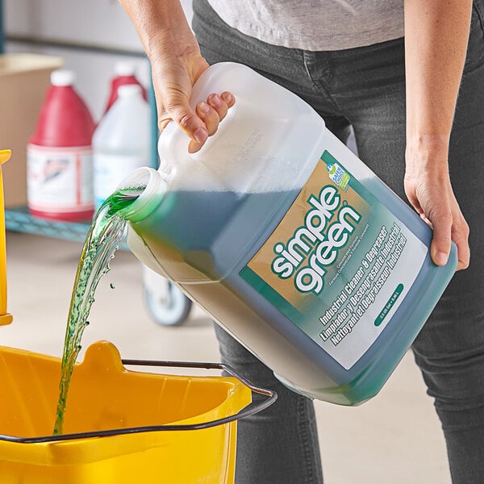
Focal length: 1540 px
From where the picture was taken, the surface at [233, 103] is about 1.6 metres away.
A straight line from the surface at [233, 103] to the bottle label at [337, 262] would be 0.2 metres long.
Of the surface at [464, 186] and the surface at [244, 239], the one nearer the lens is the surface at [244, 239].
From the lens, the bottle label at [337, 262] is about 1.6 metres away.
The real-world distance between the surface at [464, 186] and the surface at [244, 239] is approximately 0.4 metres.
